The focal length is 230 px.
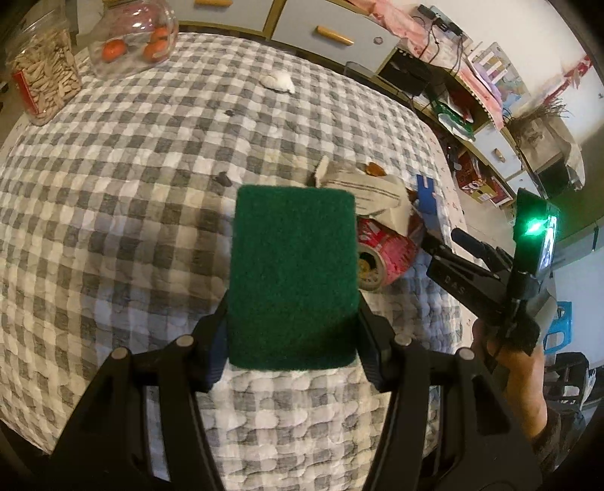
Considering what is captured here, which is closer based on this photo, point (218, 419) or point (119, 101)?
point (218, 419)

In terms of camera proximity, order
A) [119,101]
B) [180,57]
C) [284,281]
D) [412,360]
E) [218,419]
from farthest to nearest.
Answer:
[180,57] → [119,101] → [218,419] → [284,281] → [412,360]

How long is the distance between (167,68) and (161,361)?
0.33 meters

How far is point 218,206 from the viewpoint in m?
0.18

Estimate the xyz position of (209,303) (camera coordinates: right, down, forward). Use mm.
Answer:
(-59, 47, 154)

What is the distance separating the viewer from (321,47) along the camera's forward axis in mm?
543

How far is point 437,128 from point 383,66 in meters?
0.45

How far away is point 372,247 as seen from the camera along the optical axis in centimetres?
17.1

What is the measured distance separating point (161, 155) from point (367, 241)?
19.3 cm

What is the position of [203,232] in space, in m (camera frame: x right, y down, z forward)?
(-0.068, -0.004, 0.169)

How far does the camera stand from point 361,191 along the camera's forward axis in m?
0.20

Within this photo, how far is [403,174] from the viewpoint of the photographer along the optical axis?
0.938 feet

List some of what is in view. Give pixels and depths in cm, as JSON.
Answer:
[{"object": "crushed red can", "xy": [381, 257], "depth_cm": 16.8}, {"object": "blue box", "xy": [426, 200], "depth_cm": 20.4}, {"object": "checked tablecloth", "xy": [113, 226], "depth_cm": 14.3}, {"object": "small white wad", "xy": [279, 81], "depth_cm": 24.3}]

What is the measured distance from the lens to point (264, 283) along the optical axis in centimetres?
9.5

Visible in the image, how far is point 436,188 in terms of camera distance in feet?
1.00

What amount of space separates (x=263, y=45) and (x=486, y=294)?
1.458ft

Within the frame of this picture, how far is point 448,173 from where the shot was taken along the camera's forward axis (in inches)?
14.08

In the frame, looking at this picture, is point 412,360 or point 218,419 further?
point 218,419
